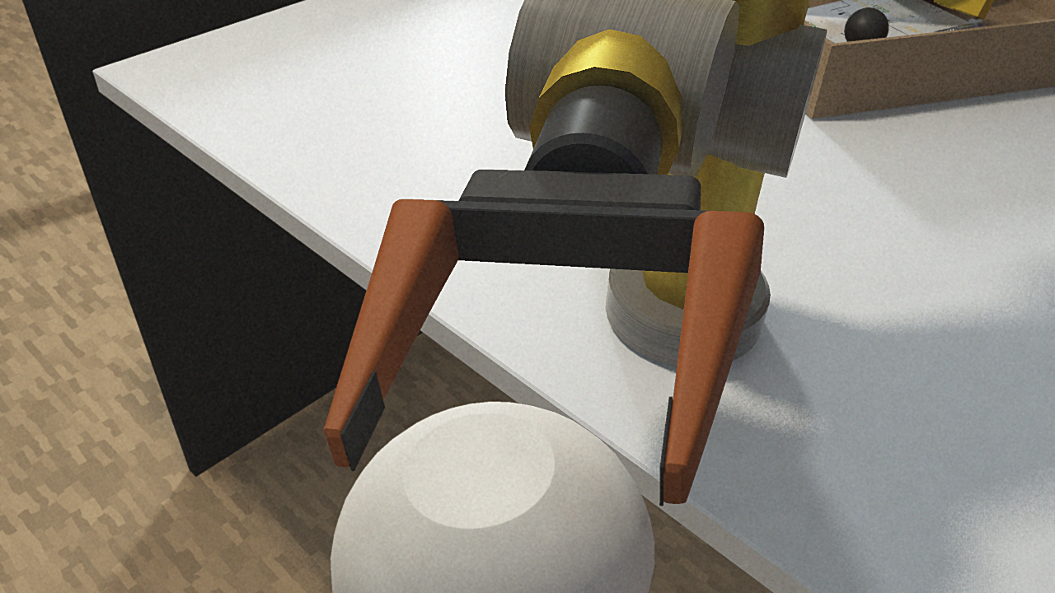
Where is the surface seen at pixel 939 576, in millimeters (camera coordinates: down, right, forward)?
(154, 226, 485)

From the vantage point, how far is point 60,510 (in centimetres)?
136.4

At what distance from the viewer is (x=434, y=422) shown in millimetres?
235

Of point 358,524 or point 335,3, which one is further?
point 335,3

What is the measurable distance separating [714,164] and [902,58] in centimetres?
43.1

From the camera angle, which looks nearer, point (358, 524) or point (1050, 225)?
point (358, 524)

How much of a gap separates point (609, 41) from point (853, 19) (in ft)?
1.989

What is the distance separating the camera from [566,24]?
15.94 inches

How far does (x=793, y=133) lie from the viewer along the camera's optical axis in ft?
1.566

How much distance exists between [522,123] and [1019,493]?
1.222 ft

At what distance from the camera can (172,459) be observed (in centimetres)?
144.4

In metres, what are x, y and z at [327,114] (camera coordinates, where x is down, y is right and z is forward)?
(-0.173, -0.190, 0.839)

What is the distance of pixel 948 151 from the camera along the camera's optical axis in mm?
822

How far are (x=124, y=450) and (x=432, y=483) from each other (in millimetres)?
1410

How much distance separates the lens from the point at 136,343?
1.643 m

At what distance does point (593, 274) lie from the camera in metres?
0.672

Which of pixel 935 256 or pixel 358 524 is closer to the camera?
pixel 358 524
